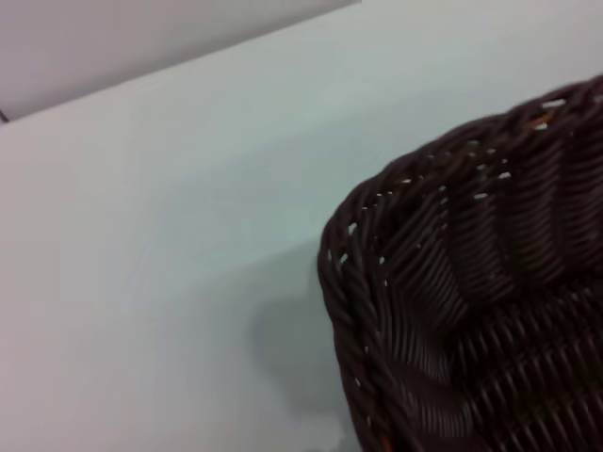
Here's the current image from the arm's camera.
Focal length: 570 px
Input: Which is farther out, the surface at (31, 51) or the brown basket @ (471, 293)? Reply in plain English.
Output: Looks like the surface at (31, 51).
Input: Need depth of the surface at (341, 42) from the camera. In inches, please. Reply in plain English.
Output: Depth: 14.7 in.
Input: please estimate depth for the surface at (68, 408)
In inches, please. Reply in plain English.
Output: It's 10.7 in away.
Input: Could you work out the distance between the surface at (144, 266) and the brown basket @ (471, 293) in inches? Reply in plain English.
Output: Approximately 6.6 in.
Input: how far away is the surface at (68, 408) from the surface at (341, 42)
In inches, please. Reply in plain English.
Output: ~10.5 in
